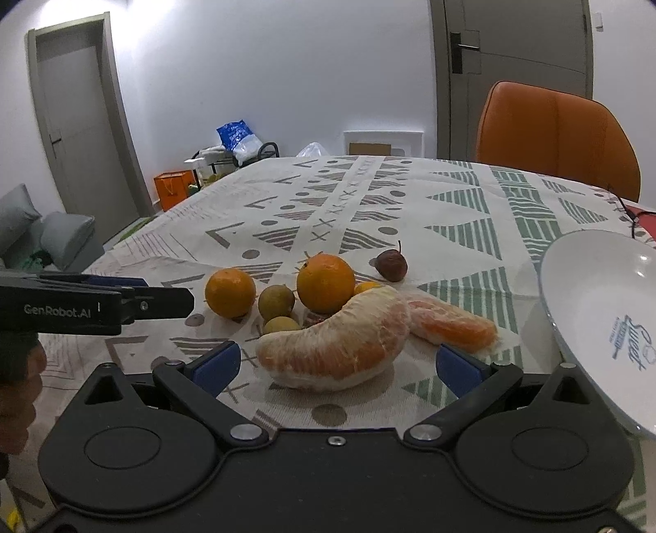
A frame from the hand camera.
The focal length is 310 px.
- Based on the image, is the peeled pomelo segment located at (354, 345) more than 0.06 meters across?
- No
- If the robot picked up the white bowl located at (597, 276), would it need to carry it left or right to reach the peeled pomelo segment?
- Left
